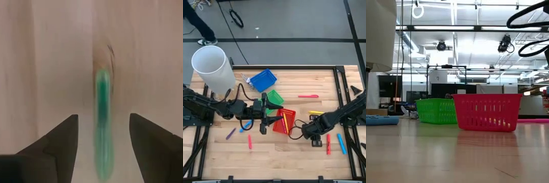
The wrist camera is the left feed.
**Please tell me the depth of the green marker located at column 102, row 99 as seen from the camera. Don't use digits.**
twelve centimetres

